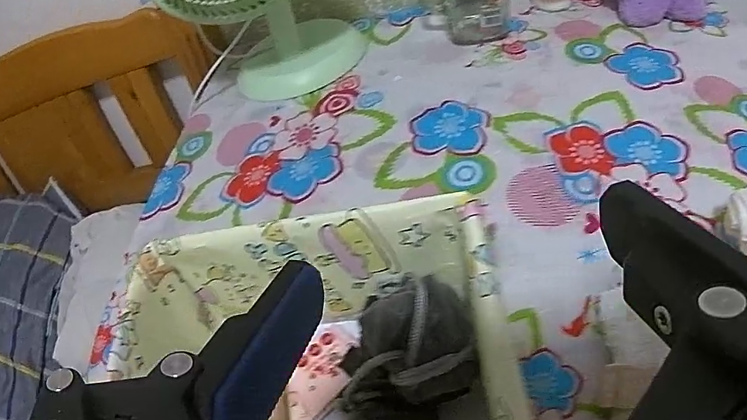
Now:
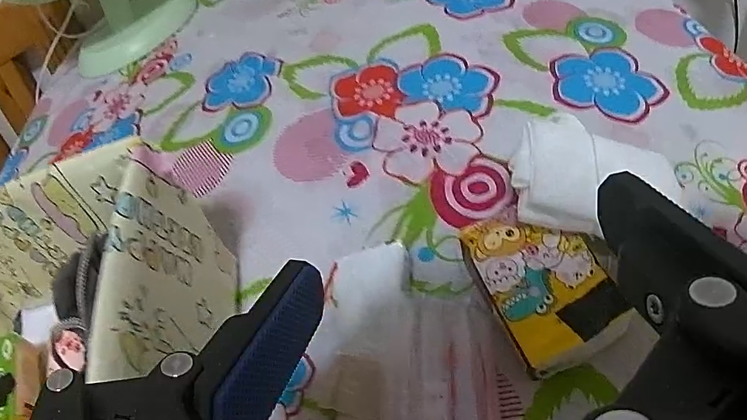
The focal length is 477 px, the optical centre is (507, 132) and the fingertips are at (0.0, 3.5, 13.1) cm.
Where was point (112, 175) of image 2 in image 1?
[430, 223]
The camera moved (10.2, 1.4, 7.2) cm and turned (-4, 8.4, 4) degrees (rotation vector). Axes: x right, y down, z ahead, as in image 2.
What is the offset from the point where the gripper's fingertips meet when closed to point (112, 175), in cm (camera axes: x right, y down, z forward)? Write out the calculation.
Match in image 1: (430, 223)
Lens distortion: too large to triangulate
Depth by eye ≈ 15.2 cm
Right of the camera ≈ -17.0 cm
Down from the camera ≈ 1.8 cm
From the fingertips = (right, down, depth) − fingertips = (-17.0, 1.8, 15.2) − (0.0, 3.5, 13.1) = (-17.0, -1.7, 2.1) cm
Is that point where the fingertips would close? no
